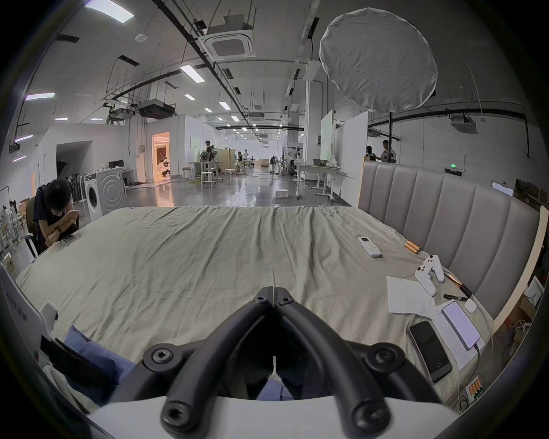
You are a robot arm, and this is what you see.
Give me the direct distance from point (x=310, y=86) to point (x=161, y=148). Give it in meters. Roughly 6.74 m.
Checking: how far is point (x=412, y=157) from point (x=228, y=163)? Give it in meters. Estimated: 8.44 m.
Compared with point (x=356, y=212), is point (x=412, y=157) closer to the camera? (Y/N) N
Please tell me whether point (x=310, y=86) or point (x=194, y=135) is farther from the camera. The farther one is point (x=194, y=135).
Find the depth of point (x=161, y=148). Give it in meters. Point (x=161, y=148) sits about 5.75 m away.
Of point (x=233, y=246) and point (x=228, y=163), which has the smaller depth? It looks like point (x=233, y=246) is nearer.
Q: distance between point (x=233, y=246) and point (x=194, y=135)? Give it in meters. 7.68 m or so.
